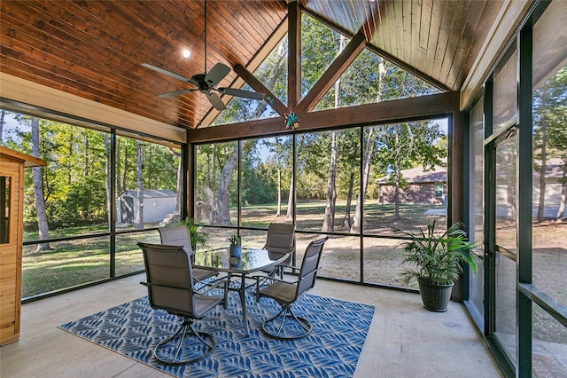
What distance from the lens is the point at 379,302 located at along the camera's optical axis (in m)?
3.96

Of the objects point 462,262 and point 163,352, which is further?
point 462,262

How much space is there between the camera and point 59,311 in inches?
143

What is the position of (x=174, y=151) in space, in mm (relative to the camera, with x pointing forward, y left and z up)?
(6508, 2614, 900)

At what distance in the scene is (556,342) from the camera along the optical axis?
1688 millimetres

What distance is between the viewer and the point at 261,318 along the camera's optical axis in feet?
11.3

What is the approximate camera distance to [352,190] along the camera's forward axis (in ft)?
21.7

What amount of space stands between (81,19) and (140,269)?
4324 mm

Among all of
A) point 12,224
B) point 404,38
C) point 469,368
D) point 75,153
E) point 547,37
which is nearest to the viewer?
point 547,37

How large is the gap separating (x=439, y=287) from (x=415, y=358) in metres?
1.29

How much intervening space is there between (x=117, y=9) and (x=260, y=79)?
108 inches

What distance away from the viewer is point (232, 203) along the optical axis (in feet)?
21.2

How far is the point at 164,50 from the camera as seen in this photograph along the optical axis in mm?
4543

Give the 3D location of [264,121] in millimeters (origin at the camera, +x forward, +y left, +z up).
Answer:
(5500, 385, 1368)

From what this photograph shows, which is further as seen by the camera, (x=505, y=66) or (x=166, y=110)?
(x=166, y=110)

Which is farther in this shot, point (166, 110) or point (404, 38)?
point (166, 110)

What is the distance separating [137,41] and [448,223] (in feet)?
18.2

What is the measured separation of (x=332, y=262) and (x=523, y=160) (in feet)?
15.9

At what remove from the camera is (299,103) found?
5.19m

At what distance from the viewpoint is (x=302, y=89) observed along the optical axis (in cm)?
537

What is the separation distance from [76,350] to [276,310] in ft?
7.24

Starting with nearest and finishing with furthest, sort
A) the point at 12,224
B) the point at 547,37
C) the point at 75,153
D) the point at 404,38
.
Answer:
the point at 547,37 → the point at 12,224 → the point at 404,38 → the point at 75,153

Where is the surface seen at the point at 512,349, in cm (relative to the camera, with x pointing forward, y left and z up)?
(238, -200, -140)
